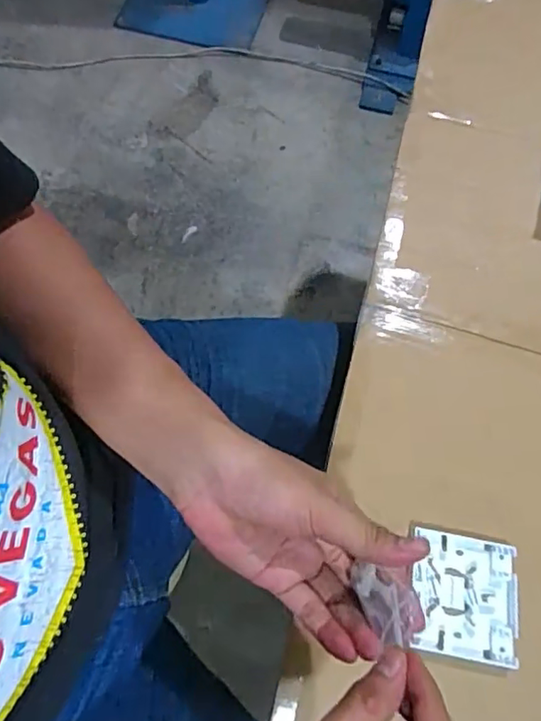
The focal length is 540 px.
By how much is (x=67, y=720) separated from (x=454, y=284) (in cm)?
49.2

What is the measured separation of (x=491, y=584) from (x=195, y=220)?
1.110 meters

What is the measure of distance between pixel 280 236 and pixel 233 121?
381mm

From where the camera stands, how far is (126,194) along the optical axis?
138.1 cm

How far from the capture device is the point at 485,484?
0.523m

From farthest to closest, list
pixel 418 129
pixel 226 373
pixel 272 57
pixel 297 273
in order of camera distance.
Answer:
pixel 272 57, pixel 297 273, pixel 418 129, pixel 226 373

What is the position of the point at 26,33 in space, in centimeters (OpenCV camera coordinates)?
(-73.7, -98.5, 145.5)

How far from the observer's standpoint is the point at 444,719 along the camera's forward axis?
0.928 feet

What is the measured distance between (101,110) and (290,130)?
0.547 meters

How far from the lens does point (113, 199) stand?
1.375m

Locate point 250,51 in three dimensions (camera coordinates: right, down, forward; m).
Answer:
(-0.062, -0.971, 1.534)

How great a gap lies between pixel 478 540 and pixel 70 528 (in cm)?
33.9

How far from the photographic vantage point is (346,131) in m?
1.513

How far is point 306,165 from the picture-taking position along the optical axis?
148.0cm

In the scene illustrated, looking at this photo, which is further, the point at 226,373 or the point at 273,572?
the point at 226,373

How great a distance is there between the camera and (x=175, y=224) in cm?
136.8

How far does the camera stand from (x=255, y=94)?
58.50 inches

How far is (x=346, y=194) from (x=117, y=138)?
66.7cm

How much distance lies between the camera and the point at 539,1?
26.57 inches

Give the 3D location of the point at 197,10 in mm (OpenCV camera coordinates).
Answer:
(-240, -1138, 1561)

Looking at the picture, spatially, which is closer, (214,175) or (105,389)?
(105,389)

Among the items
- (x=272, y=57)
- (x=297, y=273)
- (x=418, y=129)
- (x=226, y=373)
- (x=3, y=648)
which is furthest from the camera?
(x=272, y=57)
